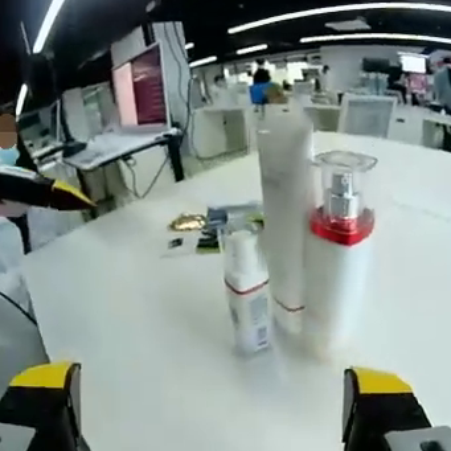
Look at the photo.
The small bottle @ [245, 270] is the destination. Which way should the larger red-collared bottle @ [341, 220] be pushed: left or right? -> Left.
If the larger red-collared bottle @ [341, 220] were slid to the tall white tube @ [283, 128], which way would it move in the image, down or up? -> Up.
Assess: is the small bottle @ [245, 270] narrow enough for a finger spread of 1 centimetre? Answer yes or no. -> No.
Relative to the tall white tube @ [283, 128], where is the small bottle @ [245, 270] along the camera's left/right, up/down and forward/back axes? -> Left by 2.5 centimetres, down by 9.4 centimetres, forward by 1.5 centimetres.
